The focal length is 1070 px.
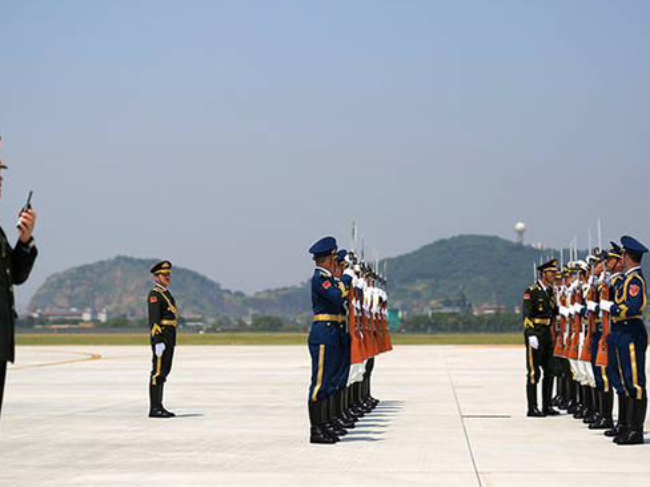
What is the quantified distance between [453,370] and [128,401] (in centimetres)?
1327

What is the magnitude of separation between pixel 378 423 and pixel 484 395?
5635mm

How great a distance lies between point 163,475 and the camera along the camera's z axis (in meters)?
9.46

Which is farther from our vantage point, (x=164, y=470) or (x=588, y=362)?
(x=588, y=362)

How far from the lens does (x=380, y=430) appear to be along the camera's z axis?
44.0 feet

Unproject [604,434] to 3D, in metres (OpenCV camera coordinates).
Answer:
(3.40, 2.33, 12.84)

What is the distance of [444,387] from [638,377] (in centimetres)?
1022

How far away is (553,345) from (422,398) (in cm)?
347

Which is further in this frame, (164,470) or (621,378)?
(621,378)

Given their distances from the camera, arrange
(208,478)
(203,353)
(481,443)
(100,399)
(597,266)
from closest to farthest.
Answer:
(208,478)
(481,443)
(597,266)
(100,399)
(203,353)

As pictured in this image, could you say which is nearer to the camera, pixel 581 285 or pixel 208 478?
pixel 208 478

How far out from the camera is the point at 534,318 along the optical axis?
1547 cm

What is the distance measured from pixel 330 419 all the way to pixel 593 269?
419cm

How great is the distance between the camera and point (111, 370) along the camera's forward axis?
96.5ft

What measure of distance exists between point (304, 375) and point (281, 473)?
650 inches

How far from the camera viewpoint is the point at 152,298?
1612cm

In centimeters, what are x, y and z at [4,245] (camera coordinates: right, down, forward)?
(-211, 2, 713)

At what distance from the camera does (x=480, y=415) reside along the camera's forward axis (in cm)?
1529

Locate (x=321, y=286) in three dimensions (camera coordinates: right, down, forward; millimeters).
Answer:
(-36, 494, 12156)

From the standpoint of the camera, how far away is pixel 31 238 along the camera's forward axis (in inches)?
285

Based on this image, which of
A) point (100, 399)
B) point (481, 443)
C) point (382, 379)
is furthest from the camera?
point (382, 379)

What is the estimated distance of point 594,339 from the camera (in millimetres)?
13619

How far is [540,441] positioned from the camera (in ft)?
39.8
